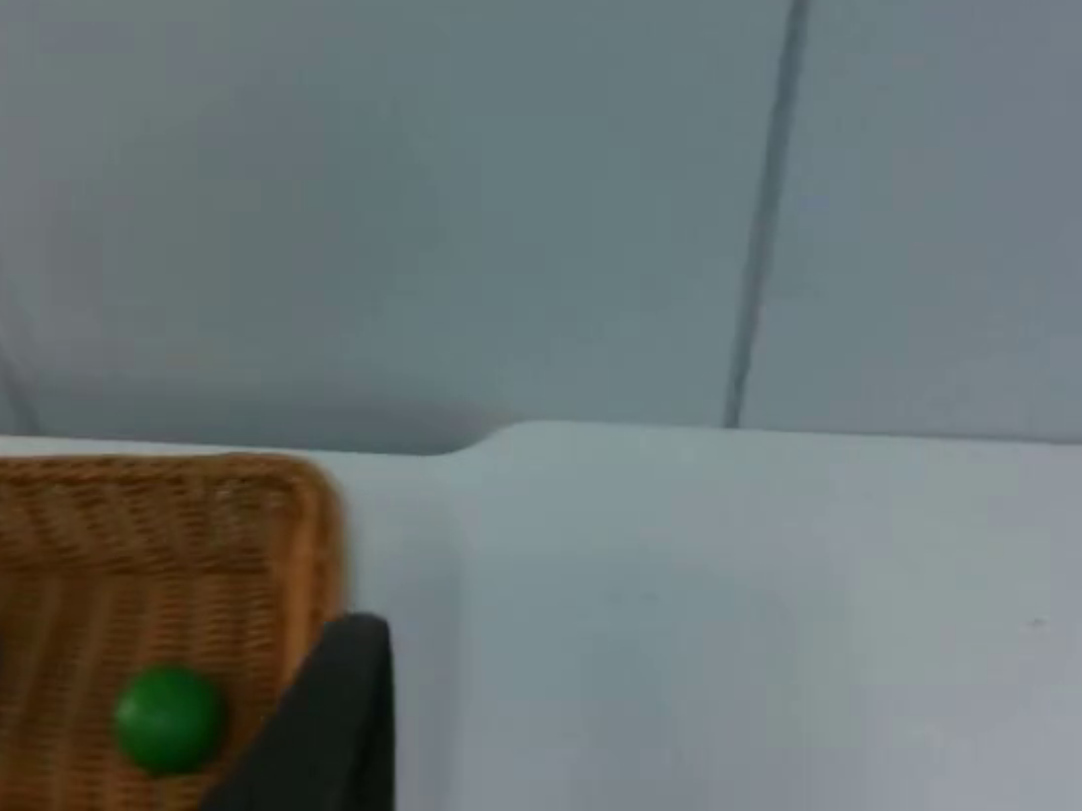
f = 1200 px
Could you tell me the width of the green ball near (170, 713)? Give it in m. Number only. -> 0.043
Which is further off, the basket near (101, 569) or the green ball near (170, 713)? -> basket
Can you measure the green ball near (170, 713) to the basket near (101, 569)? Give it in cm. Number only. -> 12.0
